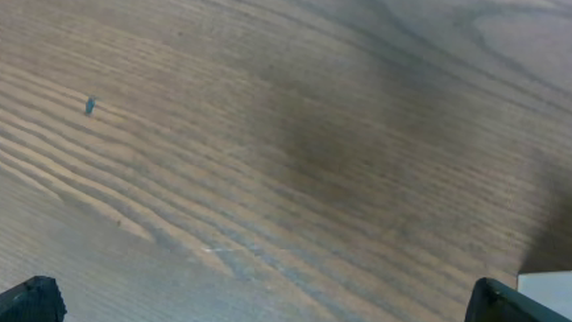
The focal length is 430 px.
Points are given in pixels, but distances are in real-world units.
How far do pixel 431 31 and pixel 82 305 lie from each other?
0.329 metres

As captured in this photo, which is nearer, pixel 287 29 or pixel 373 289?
pixel 373 289

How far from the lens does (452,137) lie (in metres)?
0.320

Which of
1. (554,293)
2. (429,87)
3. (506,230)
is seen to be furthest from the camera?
(429,87)

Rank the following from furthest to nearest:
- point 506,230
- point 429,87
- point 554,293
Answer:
1. point 429,87
2. point 506,230
3. point 554,293

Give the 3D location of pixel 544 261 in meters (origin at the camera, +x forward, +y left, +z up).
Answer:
(0.296, -0.172, -0.067)

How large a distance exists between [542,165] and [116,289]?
31.0 cm

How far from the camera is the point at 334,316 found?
0.929 ft

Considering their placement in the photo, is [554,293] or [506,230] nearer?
[554,293]

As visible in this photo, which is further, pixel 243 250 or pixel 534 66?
pixel 534 66

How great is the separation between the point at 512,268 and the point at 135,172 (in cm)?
26.8

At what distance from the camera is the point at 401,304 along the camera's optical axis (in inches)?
11.27

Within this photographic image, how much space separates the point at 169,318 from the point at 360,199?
0.152 metres

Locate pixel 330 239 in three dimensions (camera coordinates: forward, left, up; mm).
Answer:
(297, -29, -53)

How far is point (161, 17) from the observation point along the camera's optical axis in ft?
1.131

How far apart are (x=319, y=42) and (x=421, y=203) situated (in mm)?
145

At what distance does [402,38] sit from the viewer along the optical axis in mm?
342

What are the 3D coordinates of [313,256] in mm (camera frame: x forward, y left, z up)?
(293, -18, -65)

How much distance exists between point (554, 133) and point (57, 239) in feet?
1.198

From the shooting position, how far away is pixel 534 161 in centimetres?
31.6

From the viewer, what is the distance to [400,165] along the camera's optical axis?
31.3 centimetres

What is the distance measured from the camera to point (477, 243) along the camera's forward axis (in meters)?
0.299

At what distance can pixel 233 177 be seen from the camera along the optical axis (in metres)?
0.308
